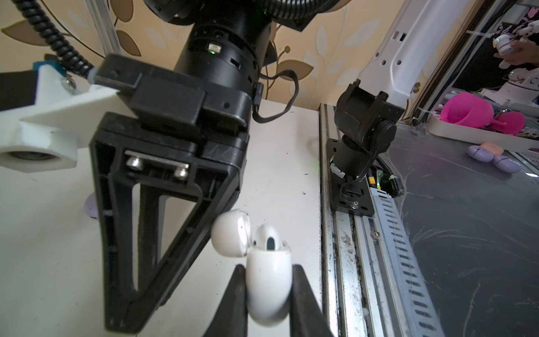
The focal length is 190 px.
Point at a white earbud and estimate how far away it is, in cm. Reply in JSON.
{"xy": [269, 237], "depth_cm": 8.3}
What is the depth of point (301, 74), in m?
0.586
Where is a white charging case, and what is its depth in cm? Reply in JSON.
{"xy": [268, 291], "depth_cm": 7.3}
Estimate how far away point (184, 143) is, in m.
0.087
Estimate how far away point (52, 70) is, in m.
0.104
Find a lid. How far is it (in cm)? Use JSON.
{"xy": [230, 233], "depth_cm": 8.5}
